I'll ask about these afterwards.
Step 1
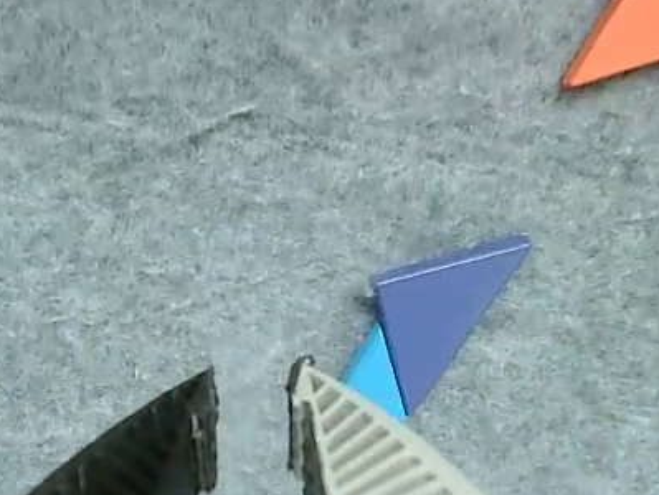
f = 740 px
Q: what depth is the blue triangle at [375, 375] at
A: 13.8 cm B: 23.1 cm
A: B: 23.1 cm
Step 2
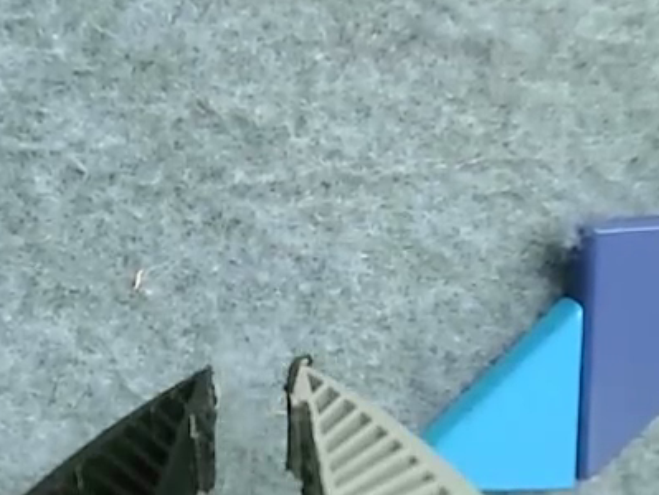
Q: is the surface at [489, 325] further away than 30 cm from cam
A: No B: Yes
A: A: No
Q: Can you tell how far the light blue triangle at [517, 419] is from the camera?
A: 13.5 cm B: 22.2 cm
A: A: 13.5 cm
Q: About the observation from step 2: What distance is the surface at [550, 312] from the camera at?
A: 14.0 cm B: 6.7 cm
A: A: 14.0 cm
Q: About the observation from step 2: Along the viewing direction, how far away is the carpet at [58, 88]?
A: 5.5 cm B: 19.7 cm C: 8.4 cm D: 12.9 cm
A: D: 12.9 cm
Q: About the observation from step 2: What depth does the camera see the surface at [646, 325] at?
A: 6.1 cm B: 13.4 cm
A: B: 13.4 cm
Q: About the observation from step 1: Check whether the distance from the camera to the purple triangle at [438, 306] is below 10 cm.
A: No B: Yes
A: A: No
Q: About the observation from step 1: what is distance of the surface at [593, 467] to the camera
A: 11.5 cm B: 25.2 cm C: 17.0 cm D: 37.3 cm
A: B: 25.2 cm
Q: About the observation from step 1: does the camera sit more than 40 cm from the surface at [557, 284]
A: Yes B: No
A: B: No
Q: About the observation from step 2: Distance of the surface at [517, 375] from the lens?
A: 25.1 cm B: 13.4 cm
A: B: 13.4 cm
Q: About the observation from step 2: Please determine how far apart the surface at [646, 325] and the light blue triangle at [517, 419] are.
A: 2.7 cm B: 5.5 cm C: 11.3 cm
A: A: 2.7 cm
